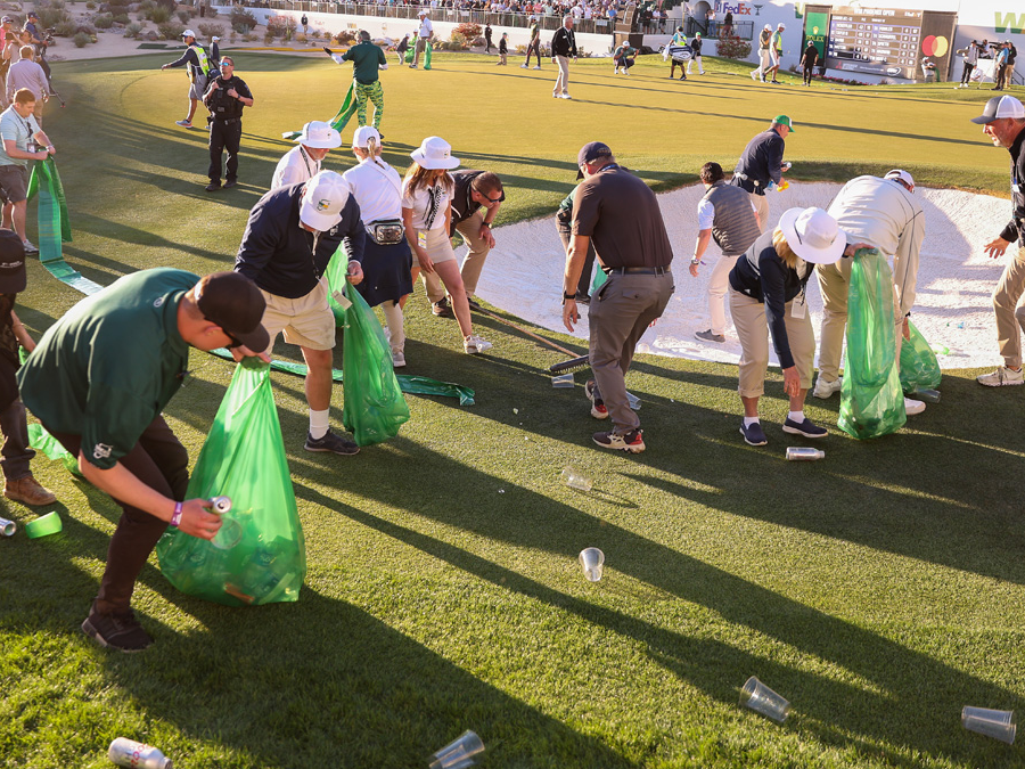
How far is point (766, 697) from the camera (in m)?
3.87
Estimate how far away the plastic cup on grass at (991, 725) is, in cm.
375.8
